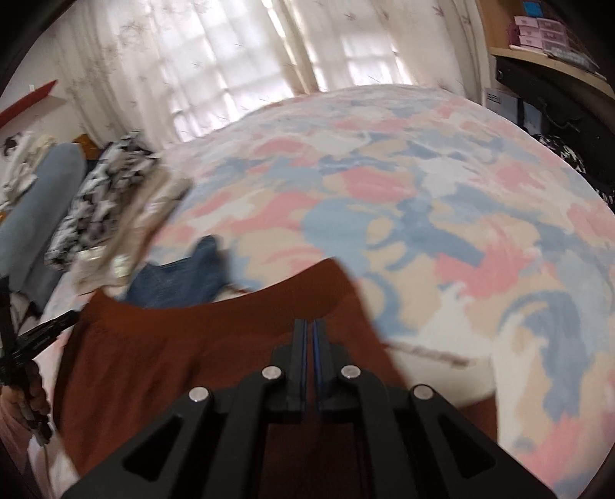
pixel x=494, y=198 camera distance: 22 cm
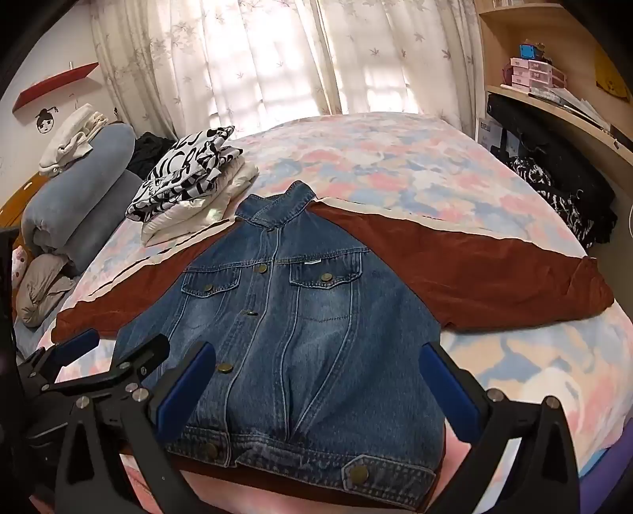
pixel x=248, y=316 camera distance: 33 cm
